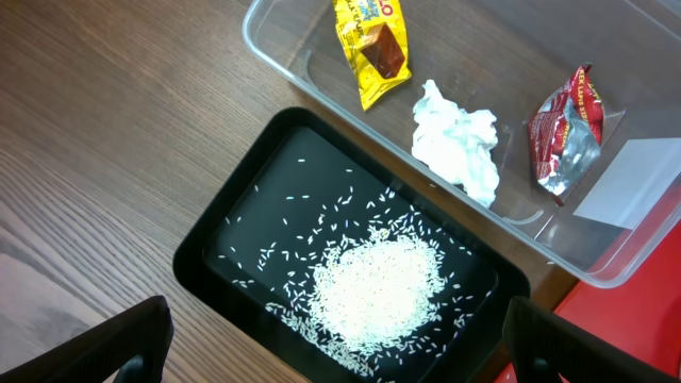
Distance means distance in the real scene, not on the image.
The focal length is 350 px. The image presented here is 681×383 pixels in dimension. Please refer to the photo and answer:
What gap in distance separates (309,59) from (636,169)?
297 millimetres

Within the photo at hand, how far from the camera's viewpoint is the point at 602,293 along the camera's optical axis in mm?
330

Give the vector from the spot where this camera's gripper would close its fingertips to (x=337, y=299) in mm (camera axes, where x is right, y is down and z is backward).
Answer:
(-3, 70, -239)

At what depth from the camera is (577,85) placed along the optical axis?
0.276 m

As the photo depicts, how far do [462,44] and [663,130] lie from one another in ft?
0.611

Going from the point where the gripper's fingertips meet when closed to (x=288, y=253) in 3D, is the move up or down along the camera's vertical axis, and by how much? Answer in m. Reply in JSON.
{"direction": "down", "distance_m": 0.026}

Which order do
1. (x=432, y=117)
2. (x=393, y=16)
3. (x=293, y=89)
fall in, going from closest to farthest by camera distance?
(x=393, y=16)
(x=432, y=117)
(x=293, y=89)

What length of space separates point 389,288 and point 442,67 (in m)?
0.217

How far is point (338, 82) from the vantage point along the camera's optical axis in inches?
12.92

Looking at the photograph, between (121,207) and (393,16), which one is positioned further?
(121,207)

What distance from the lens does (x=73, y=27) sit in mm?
332

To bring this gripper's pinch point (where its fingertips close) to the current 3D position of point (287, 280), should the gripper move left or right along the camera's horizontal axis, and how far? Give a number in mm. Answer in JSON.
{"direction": "left", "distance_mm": 51}

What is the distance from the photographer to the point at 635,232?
9.66 inches

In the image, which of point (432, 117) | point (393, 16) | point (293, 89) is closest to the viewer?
point (393, 16)

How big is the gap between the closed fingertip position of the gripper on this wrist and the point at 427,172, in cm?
18.4

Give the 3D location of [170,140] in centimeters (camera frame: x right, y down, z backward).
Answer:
(-16.6, -5.0, -33.4)

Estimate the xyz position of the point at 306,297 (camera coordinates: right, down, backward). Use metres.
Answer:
(-0.034, 0.102, -0.336)

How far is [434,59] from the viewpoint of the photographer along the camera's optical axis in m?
0.326

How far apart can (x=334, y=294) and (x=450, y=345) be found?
4.87 inches

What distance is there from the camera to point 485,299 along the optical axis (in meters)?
0.333

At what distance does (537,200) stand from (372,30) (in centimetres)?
22.0

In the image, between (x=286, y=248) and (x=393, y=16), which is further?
(x=286, y=248)

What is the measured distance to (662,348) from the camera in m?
0.331

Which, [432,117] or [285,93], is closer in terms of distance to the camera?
[432,117]

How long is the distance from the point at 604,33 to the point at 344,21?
0.252 metres

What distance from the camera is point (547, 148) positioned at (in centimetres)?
28.7

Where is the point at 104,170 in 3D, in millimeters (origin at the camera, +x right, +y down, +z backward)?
(-232, -21, -336)
